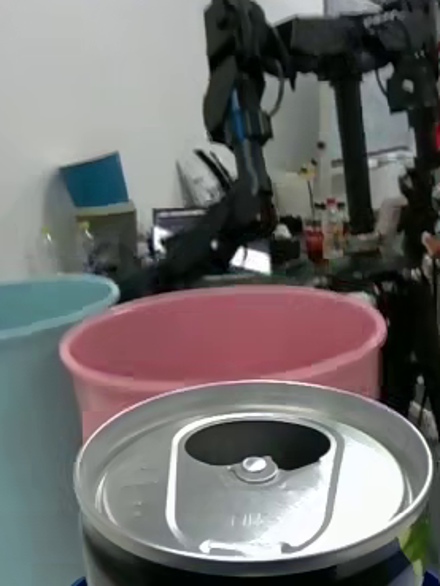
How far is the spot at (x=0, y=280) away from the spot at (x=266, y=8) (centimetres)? 216.7 cm.
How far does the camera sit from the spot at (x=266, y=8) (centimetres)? 328.4 cm.
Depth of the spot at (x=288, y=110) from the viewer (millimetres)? 3580 mm.
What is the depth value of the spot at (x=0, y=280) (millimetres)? 1865 mm.
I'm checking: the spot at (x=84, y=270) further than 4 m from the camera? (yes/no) No.
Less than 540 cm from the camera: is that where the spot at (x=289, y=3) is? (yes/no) Yes.
